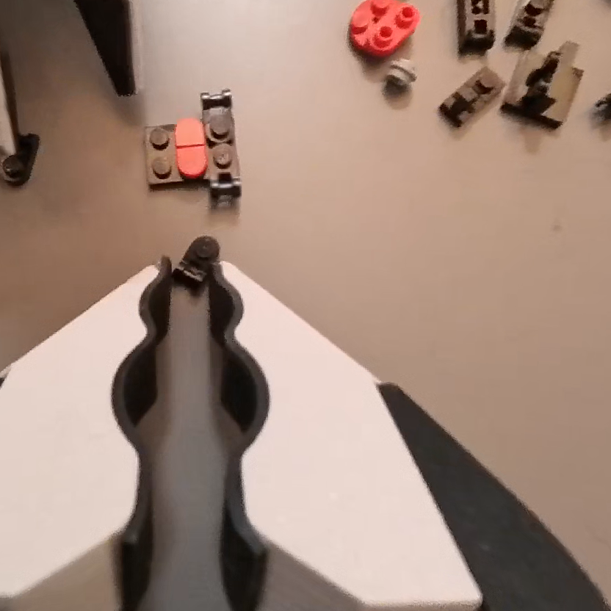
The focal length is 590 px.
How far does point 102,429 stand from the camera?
3.16 inches

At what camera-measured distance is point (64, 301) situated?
0.484 ft

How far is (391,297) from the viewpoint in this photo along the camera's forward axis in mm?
162

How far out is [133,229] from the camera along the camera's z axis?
15.3 cm

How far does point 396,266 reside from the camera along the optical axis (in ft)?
0.537

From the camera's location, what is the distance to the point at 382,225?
0.540 ft

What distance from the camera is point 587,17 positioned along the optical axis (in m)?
0.183

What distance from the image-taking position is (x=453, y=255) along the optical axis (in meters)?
0.167
